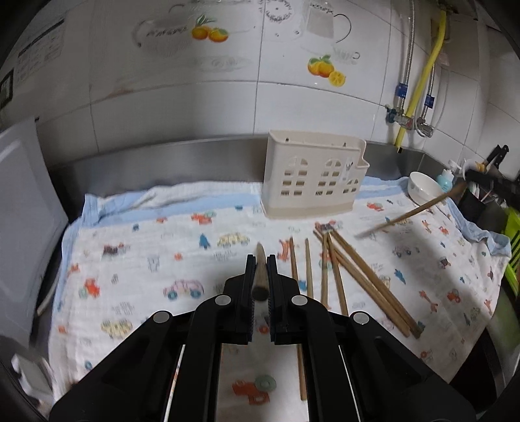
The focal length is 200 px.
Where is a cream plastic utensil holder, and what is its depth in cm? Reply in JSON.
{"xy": [312, 175], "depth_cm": 30.7}
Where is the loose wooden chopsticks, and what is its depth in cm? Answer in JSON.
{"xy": [363, 280], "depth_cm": 25.4}
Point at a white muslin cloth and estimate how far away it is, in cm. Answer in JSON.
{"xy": [136, 260], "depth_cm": 25.1}
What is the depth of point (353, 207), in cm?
40.6
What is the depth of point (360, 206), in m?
0.408
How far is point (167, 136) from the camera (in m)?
0.332
